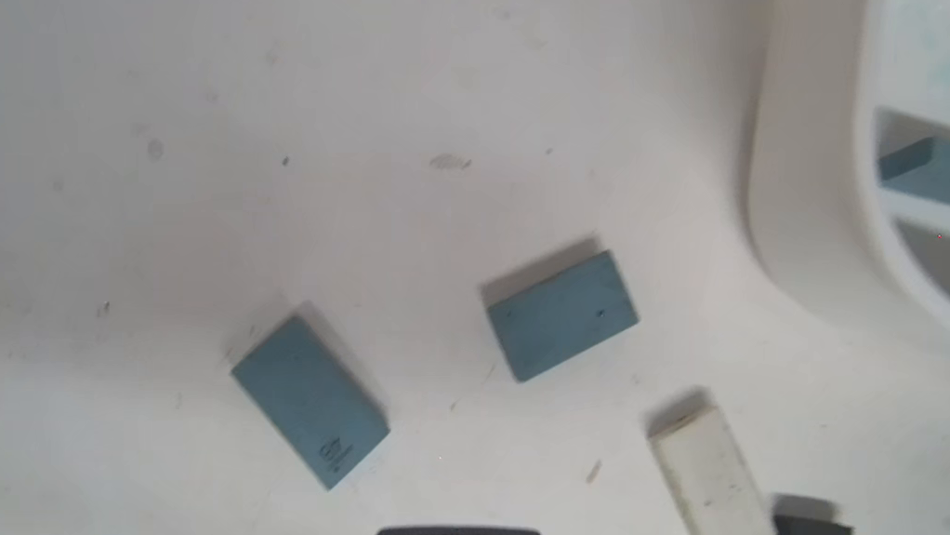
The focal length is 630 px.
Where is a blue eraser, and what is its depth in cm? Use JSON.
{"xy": [298, 383], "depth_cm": 18.5}
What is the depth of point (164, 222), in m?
0.191
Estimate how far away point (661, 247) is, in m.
0.217
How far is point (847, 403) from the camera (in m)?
0.223
